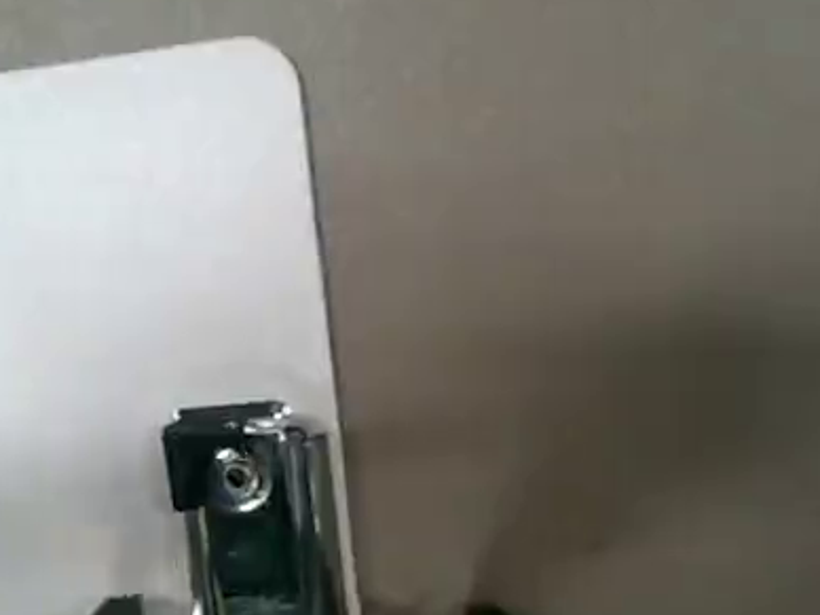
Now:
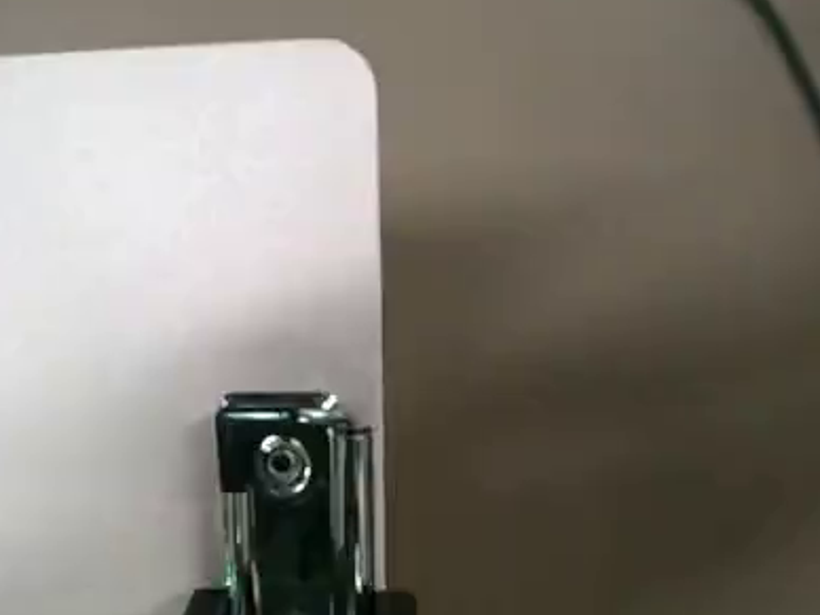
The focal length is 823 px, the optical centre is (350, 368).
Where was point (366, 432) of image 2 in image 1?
moved
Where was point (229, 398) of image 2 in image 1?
moved
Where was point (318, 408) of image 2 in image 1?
moved
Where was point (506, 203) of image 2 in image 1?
out of view
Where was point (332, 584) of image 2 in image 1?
moved
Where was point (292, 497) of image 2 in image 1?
moved
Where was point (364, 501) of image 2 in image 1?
moved
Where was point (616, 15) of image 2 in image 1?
out of view
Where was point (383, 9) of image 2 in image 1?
out of view
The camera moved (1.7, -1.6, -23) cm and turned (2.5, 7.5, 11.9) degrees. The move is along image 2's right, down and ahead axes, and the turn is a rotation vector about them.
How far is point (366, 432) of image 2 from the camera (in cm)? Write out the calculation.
In image 1: it moved, so can't triangulate
Estimated depth ≈ 14.7 cm
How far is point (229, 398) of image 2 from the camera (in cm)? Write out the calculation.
In image 1: it moved, so can't triangulate
Estimated depth ≈ 14.6 cm
